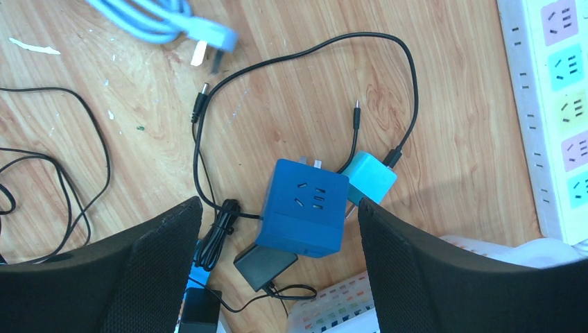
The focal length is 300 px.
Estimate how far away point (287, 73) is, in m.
0.264
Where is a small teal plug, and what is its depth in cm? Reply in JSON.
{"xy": [372, 178], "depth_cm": 26.9}
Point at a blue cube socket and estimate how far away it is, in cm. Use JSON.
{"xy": [303, 211], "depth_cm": 21.6}
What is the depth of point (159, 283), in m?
0.101
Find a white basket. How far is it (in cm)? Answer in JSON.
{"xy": [340, 312], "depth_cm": 24.5}
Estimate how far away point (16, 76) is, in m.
0.232
